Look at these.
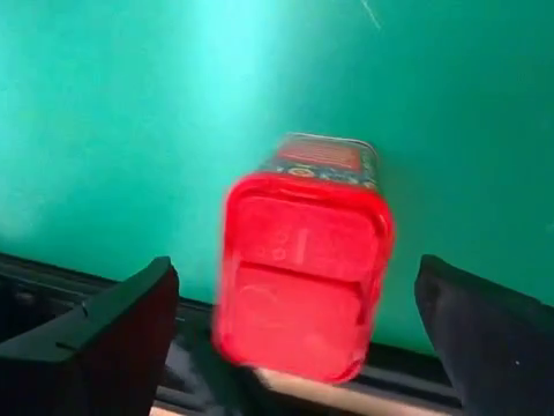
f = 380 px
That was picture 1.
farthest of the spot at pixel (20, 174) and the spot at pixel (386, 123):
spot at pixel (20, 174)
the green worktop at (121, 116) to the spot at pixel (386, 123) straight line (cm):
13.7
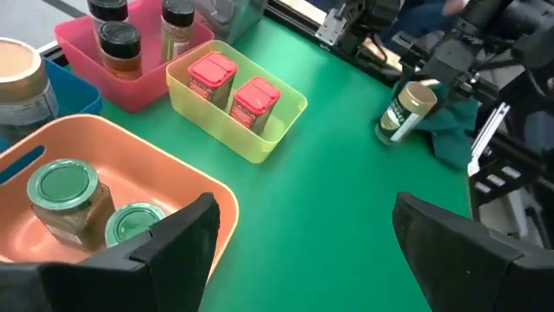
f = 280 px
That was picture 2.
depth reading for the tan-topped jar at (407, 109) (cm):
49.2
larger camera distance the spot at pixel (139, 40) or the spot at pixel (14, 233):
spot at pixel (139, 40)
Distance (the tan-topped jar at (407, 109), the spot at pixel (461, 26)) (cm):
14.4
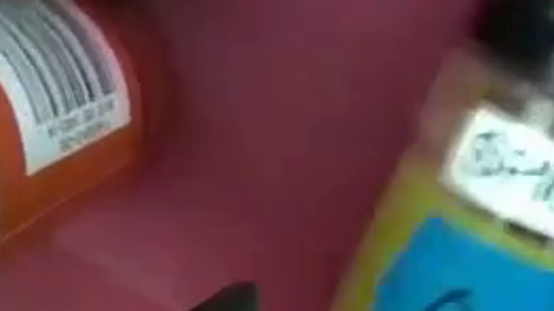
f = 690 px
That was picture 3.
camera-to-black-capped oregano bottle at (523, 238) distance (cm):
9.1
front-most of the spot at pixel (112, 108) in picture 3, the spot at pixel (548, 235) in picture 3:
spot at pixel (548, 235) in picture 3
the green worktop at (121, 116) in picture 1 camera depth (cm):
19.7
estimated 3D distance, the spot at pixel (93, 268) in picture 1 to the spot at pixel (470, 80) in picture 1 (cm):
23.9
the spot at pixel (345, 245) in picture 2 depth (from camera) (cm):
40.2
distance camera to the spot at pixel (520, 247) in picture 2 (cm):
6.3
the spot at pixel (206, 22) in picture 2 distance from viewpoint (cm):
49.8
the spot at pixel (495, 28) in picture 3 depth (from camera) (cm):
9.6
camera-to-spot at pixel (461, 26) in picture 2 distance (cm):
40.1
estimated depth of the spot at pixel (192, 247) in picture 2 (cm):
8.0
